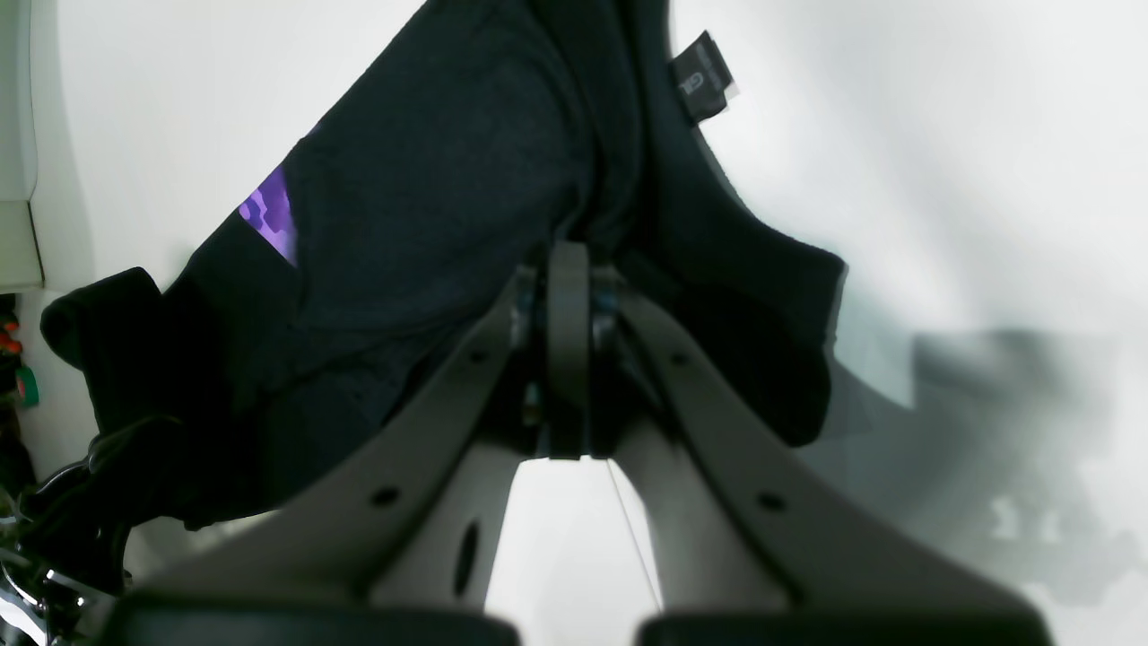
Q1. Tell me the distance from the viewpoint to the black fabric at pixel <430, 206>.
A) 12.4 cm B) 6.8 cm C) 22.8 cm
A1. C

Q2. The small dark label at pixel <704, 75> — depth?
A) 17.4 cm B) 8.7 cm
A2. A

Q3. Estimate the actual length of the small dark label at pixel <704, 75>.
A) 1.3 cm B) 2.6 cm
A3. B

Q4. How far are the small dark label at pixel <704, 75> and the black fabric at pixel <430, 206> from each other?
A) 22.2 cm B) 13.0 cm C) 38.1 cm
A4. B

